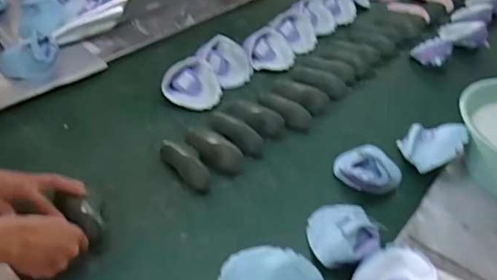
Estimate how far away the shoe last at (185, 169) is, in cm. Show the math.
Endpoints: (162, 141), (210, 187)
Actual size ≈ 12.9 cm
Size in the image = √((210 - 162)² + (187 - 141)²) = 66 px
Focal length ≈ 480 px
Depth = focal length × actual size / size in the image = 480 × 12.9 / 66 = 93.8 cm
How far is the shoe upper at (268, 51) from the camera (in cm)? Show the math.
Endpoints: (259, 29), (281, 71)
Actual size ≈ 12.8 cm
Size in the image = √((281 - 259)² + (71 - 29)²) = 47 px
Depth = focal length × actual size / size in the image = 480 × 12.8 / 47 = 130.7 cm
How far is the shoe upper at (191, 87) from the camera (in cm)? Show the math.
Endpoints: (161, 88), (221, 88)
Actual size ≈ 14.2 cm
Size in the image = 221 - 161 = 60 px
Depth = focal length × actual size / size in the image = 480 × 14.2 / 60 = 113.6 cm
